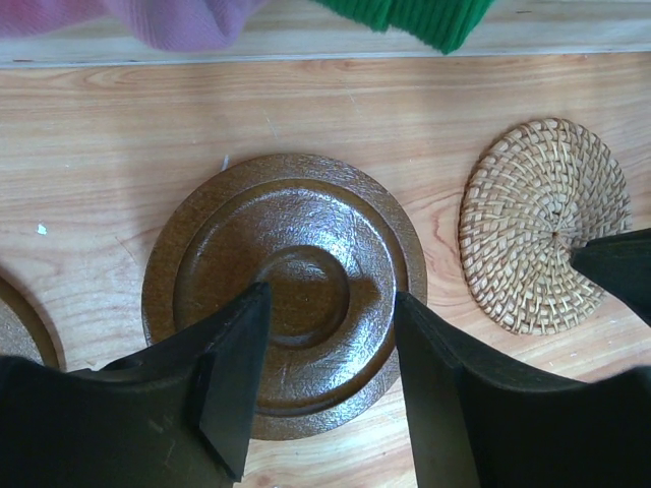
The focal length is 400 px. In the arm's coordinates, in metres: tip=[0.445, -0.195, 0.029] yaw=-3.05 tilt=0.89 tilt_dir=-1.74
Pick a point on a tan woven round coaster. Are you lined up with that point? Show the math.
Tan woven round coaster: at (545, 192)
Spot straight below the gripper: (322, 293)
Error right in the picture ≈ 0.112 m
Error up in the picture ≈ 0.047 m
Picture right, in the arm's axes = (cos(yaw), sin(yaw)) = (cos(-3.05), sin(-3.05)) = (-0.996, -0.091)
Picture up, in the arm's axes = (-sin(yaw), cos(yaw)) = (0.091, -0.996)
Move = error right · picture right + error up · picture up = 0.112 · (-0.996, -0.091) + 0.047 · (0.091, -0.996) = (-0.107, -0.057) m
Target = tip + move = (0.445, -0.195) + (-0.107, -0.057) = (0.338, -0.252) m
Distance to move = √((-0.107)² + (-0.057)²) = 0.121 m
Lined up (within 0.02 m)? 0.121 ≥ 0.02, so no
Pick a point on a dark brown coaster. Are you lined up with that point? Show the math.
Dark brown coaster: at (299, 223)
Spot straight below the gripper: (322, 293)
Error right in the picture ≈ -0.010 m
Error up in the picture ≈ 0.028 m
Picture right, in the arm's axes = (cos(yaw), sin(yaw)) = (cos(-3.05), sin(-3.05)) = (-0.996, -0.091)
Picture up, in the arm's axes = (-sin(yaw), cos(yaw)) = (0.091, -0.996)
Move = error right · picture right + error up · picture up = -0.010 · (-0.996, -0.091) + 0.028 · (0.091, -0.996) = (0.013, -0.027) m
Target = tip + move = (0.445, -0.195) + (0.013, -0.027) = (0.458, -0.222) m
Distance to move = √(0.013² + (-0.027)²) = 0.030 m
Lined up (within 0.02 m)? 0.030 ≥ 0.02, so no
